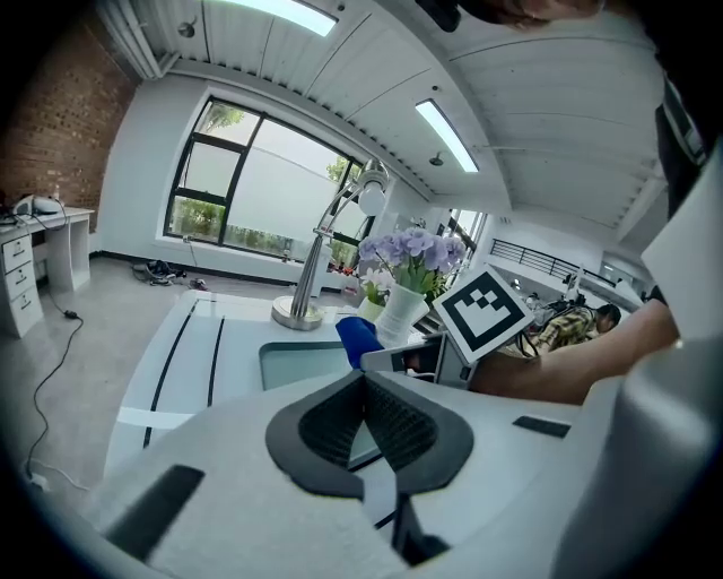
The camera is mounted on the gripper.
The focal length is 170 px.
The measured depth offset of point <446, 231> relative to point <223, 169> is 269 centimeters.
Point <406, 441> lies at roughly 7 centimeters from the camera.
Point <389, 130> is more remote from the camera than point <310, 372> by 180 centimeters.
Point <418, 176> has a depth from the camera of 331 centimeters.
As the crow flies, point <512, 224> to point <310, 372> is 631 centimeters.
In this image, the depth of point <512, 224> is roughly 401 centimeters.
